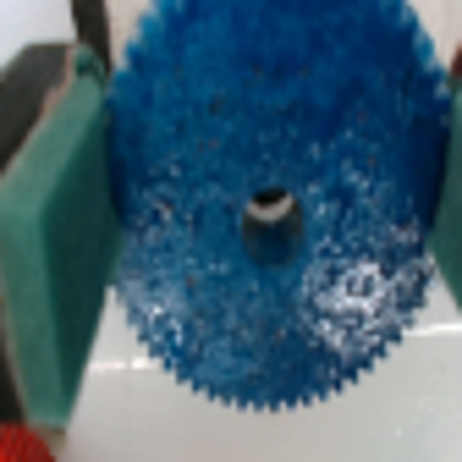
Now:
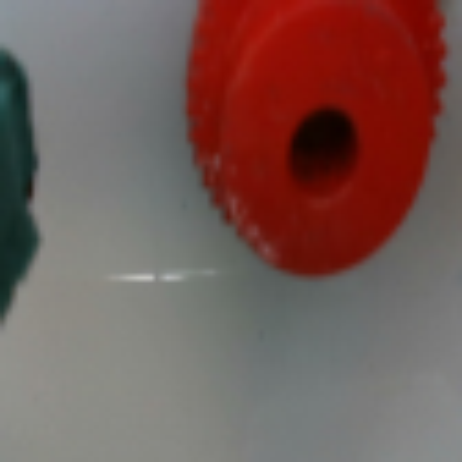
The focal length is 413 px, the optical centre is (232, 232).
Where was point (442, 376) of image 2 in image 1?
out of view
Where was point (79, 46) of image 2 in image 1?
out of view
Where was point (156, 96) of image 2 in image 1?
out of view
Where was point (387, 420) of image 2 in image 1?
out of view
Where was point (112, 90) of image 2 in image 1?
out of view
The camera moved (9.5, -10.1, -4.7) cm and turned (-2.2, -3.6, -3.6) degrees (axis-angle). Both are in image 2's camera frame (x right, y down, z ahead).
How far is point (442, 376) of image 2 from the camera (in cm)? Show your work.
Match in image 1: out of view, so can't triangulate
Depth: about 42.2 cm
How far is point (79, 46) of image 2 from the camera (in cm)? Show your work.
Match in image 1: out of view, so can't triangulate
Depth: about 32.8 cm
